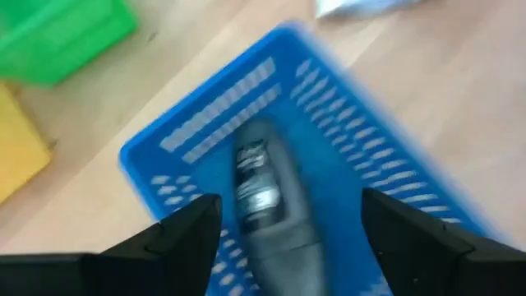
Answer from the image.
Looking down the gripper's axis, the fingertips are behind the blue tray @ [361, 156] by 5.0 cm.
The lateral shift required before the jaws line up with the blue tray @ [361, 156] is 4.6 cm right.
